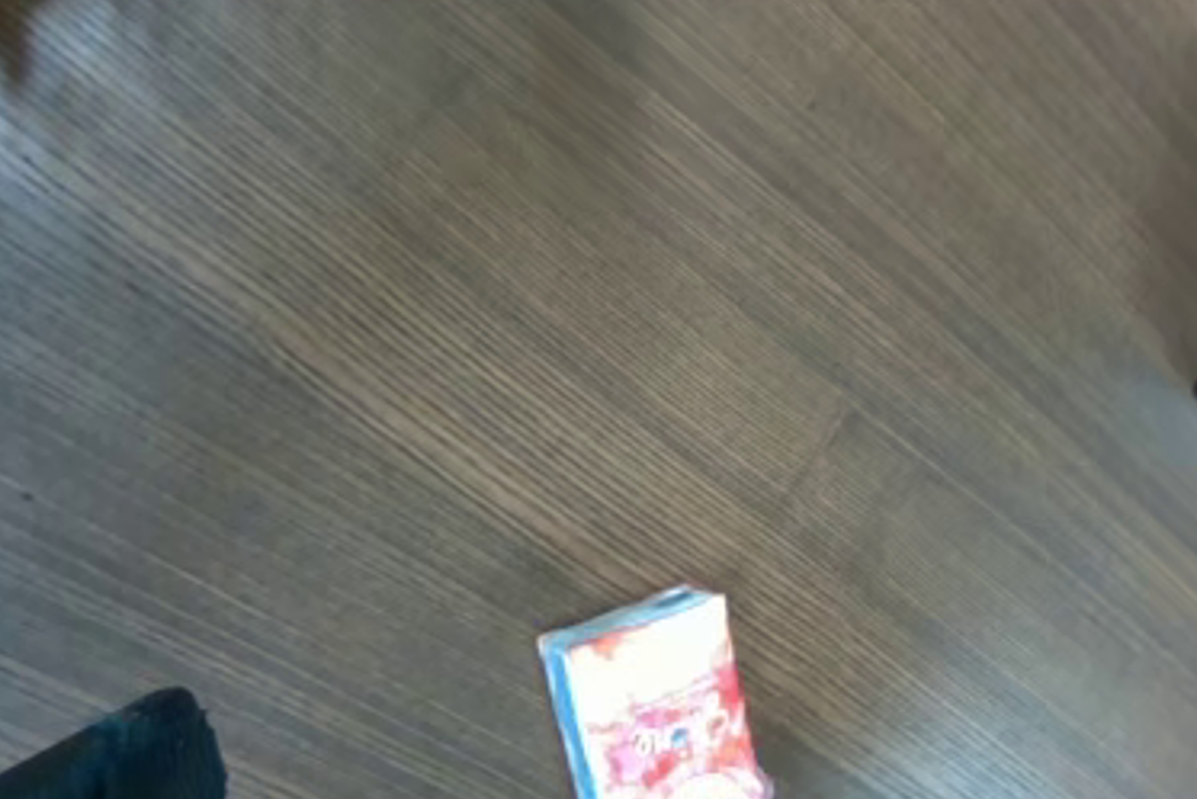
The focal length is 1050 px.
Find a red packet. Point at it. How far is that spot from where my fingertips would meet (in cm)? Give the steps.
Where the fingertips would meet: pixel (731, 747), depth ~ 9.5 cm
Red packet: pixel (643, 669), depth ~ 29.3 cm
Forward = object depth - fingertip depth = 29.3 - 9.5 = 19.8 cm
Right of the fingertips ~ -2.7 cm
Down from the fingertips ~ 4.8 cm
Distance = sqrt(forward**2 + right**2 + down**2) = sqrt(19.8**2 + (-2.7)**2 + 4.8**2) = 20.6 cm
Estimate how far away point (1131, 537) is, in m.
0.420
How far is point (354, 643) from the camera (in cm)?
28.6
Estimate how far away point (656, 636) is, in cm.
29.6
